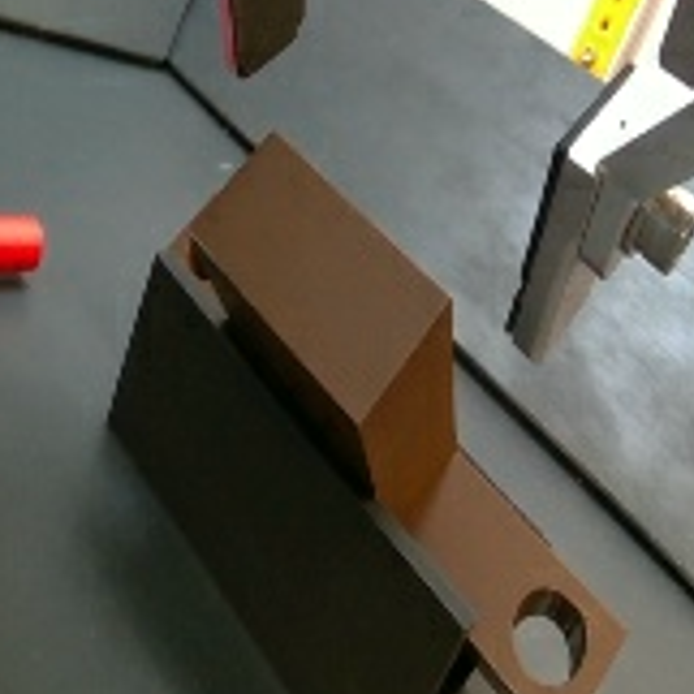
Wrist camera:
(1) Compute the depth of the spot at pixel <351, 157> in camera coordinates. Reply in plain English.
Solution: I'd say 46.7 cm.
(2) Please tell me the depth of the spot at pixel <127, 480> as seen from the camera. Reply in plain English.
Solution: It's 20.8 cm away.
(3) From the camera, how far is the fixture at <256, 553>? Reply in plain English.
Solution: I'd say 18.7 cm.
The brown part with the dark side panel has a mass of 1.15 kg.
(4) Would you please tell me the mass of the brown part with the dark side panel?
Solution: The brown part has a mass of 1.15 kg.
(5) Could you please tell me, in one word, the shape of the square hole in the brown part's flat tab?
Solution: Round
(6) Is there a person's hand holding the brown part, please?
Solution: No, nobody is holding it.
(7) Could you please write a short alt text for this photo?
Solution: A brown, angular block with a dark side panel and a holed tab sits on a grey surface, with parts of a gripper above it.
